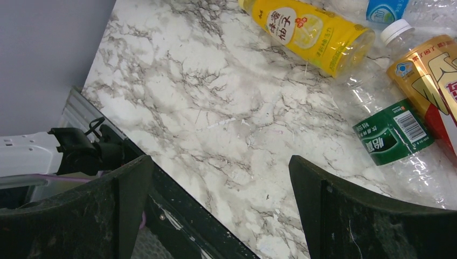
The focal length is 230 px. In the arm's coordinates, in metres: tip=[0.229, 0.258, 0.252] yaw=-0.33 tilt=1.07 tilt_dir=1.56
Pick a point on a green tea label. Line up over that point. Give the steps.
Green tea label: at (392, 134)
Spot straight below the gripper: (301, 157)
Offset right in the picture ≈ 0.112 m
Offset up in the picture ≈ 0.026 m
Picture right, in the arm's axes = (cos(yaw), sin(yaw)) = (cos(-0.33), sin(-0.33)) = (0.946, -0.324)
Picture up, in the arm's axes = (-sin(yaw), cos(yaw)) = (0.324, 0.946)
Move = offset right * picture right + offset up * picture up = 0.112 * (0.946, -0.324) + 0.026 * (0.324, 0.946) = (0.114, -0.012) m
New position = tip + move = (0.229, 0.258) + (0.114, -0.012) = (0.343, 0.246) m
Length of the move = sqrt(0.114^2 + (-0.012)^2) = 0.115 m
Lined up already (within 0.02 m)? 0.115 >= 0.02, so no
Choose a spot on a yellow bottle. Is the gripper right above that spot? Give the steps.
Yellow bottle: at (330, 41)
Spot straight below the gripper: (301, 157)
Offset right in the picture ≈ 0.056 m
Offset up in the picture ≈ 0.139 m
Picture right, in the arm's axes = (cos(yaw), sin(yaw)) = (cos(-0.33), sin(-0.33)) = (0.946, -0.324)
Picture up, in the arm's axes = (-sin(yaw), cos(yaw)) = (0.324, 0.946)
Move = offset right * picture right + offset up * picture up = 0.056 * (0.946, -0.324) + 0.139 * (0.324, 0.946) = (0.098, 0.113) m
New position = tip + move = (0.229, 0.258) + (0.098, 0.113) = (0.327, 0.371) m
Length of the move = sqrt(0.098^2 + 0.113^2) = 0.150 m
Lined up (within 0.02 m)? 0.150 >= 0.02, so no
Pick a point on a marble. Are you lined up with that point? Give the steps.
Marble: at (213, 97)
Spot straight below the gripper: (301, 157)
Offset right in the picture ≈ -0.156 m
Offset up in the picture ≈ 0.114 m
Picture right, in the arm's axes = (cos(yaw), sin(yaw)) = (cos(-0.33), sin(-0.33)) = (0.946, -0.324)
Picture up, in the arm's axes = (-sin(yaw), cos(yaw)) = (0.324, 0.946)
Move = offset right * picture right + offset up * picture up = -0.156 * (0.946, -0.324) + 0.114 * (0.324, 0.946) = (-0.111, 0.158) m
New position = tip + move = (0.229, 0.258) + (-0.111, 0.158) = (0.118, 0.416) m
Length of the move = sqrt((-0.111)^2 + 0.158^2) = 0.193 m
Lined up (within 0.02 m)? 0.193 >= 0.02, so no
